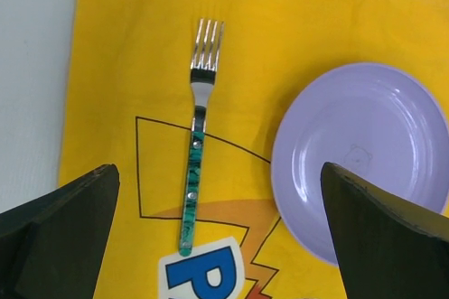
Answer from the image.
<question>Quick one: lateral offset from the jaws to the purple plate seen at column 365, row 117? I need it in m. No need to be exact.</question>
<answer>Laterally, the purple plate seen at column 365, row 117 lies away from the gripper tips by 0.15 meters to the right.</answer>
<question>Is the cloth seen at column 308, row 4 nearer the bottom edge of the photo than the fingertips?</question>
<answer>No.</answer>
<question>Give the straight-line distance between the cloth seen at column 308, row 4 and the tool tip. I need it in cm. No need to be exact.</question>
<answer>The straight-line distance between the gripper tips and the cloth seen at column 308, row 4 is 26 centimeters.</answer>
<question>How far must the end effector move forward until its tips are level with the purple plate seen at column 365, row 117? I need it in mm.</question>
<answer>The approach depth from the fingertips to the purple plate seen at column 365, row 117 is about 157 millimeters.</answer>
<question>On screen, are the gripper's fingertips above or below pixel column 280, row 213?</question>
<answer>The gripper's fingertips appear above pixel column 280, row 213 in the photo.</answer>
